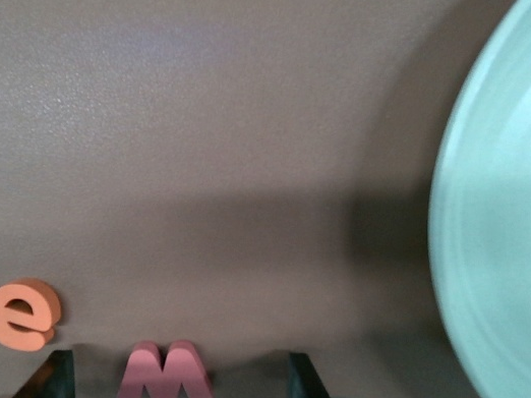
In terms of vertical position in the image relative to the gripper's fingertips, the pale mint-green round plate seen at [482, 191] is further up.
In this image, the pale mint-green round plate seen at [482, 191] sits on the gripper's right.
